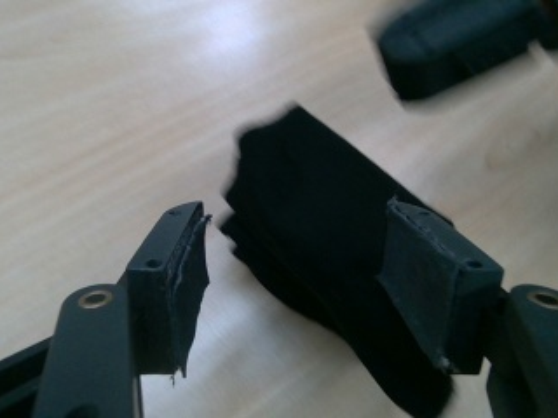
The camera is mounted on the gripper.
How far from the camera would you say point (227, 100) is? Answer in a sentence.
The depth of point (227, 100) is 217 mm.
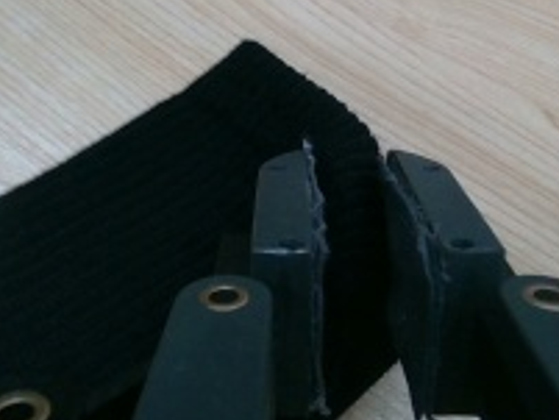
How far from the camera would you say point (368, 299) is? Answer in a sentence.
The depth of point (368, 299) is 96 mm.
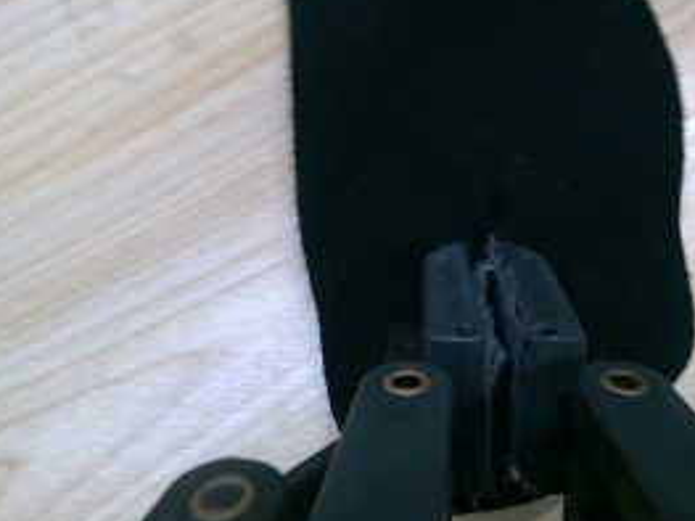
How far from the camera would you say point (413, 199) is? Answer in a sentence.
The depth of point (413, 199) is 101 mm.
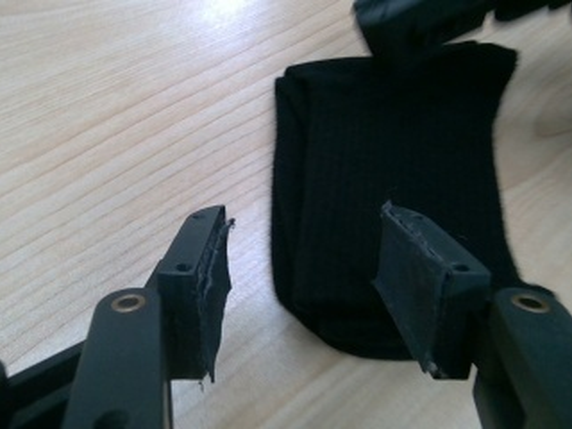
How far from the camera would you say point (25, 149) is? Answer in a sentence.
The depth of point (25, 149) is 162 mm.
